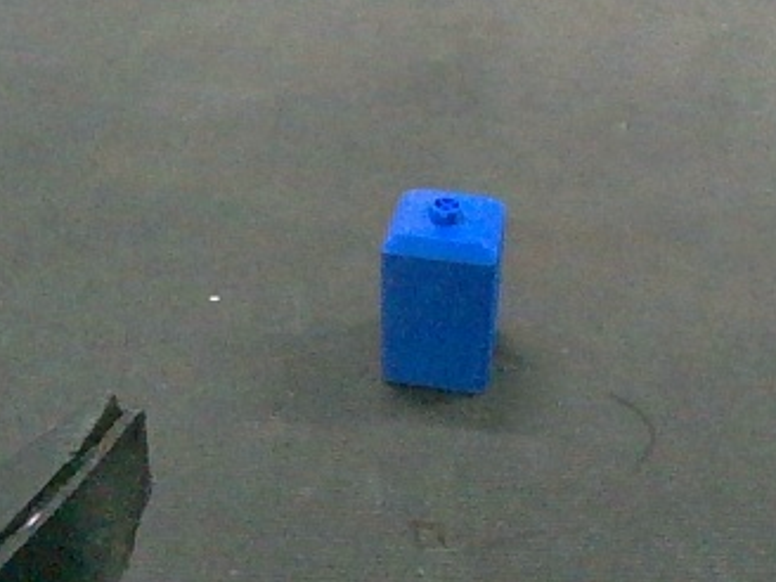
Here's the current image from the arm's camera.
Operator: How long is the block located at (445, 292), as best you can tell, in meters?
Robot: It measures roughly 0.084 meters.
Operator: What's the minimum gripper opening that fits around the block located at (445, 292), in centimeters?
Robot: Somewhere near 4.7 centimeters.
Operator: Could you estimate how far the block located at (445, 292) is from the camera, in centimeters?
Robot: Its depth is about 37.6 centimeters.
